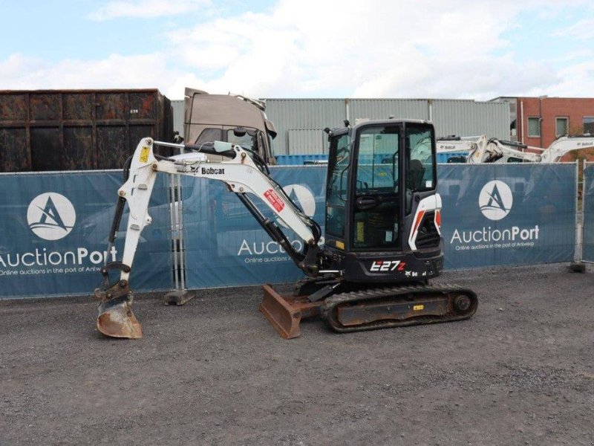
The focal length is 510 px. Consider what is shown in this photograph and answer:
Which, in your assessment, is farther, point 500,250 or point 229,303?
point 500,250

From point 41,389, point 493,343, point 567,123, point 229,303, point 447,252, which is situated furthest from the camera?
point 567,123

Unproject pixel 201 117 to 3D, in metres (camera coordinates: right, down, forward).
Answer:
(-2.02, -2.22, 10.82)

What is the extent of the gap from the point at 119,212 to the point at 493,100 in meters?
34.7

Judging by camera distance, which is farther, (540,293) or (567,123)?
(567,123)

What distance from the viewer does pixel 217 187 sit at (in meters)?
8.62

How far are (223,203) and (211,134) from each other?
2.53m

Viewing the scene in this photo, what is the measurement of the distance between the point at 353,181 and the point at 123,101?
5.72 m

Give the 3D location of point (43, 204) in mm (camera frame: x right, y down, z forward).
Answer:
(-4090, -305, 8258)

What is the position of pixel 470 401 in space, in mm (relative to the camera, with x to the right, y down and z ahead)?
(1454, 1498, 4293)

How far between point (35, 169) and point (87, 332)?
4.79 meters

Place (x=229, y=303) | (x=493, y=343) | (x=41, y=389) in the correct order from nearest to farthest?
1. (x=41, y=389)
2. (x=493, y=343)
3. (x=229, y=303)

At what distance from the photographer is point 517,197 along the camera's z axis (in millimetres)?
9820

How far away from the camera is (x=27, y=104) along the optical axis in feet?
32.0

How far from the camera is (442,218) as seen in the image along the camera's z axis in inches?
373

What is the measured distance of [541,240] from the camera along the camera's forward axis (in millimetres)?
9930

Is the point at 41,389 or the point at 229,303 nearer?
the point at 41,389

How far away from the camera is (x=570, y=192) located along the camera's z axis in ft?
33.1

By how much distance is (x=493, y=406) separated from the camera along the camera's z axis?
4.20m

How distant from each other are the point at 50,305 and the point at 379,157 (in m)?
5.60

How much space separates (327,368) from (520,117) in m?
35.5

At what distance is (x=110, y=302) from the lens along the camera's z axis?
626cm

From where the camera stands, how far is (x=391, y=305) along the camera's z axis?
639cm
